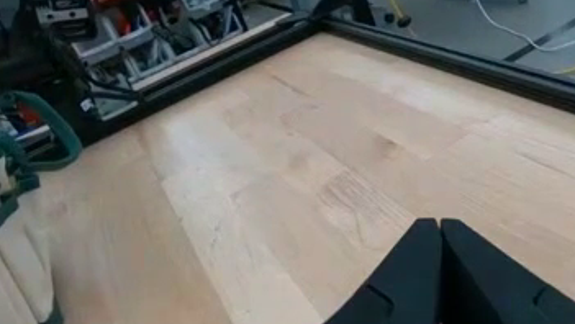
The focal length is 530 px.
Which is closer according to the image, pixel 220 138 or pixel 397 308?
pixel 397 308

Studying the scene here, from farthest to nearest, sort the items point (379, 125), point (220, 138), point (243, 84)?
point (243, 84) > point (220, 138) > point (379, 125)

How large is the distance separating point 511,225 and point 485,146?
0.321 ft

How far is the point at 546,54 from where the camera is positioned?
228.1cm

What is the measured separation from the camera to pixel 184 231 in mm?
477

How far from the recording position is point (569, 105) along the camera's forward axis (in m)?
0.391

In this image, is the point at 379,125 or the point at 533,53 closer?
the point at 379,125

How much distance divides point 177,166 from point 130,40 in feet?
6.011

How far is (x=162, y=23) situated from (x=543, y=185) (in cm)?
224.0

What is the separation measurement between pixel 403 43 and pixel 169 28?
1.938m

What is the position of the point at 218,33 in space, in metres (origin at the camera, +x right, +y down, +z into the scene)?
(-0.294, -0.572, 2.425)

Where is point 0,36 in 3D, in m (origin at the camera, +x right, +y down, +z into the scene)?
(-0.238, -0.106, 0.491)

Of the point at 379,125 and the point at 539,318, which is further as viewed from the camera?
the point at 379,125

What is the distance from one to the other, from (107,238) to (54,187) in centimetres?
19.5

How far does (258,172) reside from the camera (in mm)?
514

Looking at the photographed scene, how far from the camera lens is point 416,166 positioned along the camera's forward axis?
0.417 metres

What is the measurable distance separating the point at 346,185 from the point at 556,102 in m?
0.186

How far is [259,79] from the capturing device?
738 mm

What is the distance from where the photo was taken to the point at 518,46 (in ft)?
8.050

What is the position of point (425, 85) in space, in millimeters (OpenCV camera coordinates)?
(142, -79, 530)

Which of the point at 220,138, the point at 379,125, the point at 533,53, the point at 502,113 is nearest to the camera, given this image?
the point at 502,113

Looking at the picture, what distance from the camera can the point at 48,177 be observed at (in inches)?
28.12

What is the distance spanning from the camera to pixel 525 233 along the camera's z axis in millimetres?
312
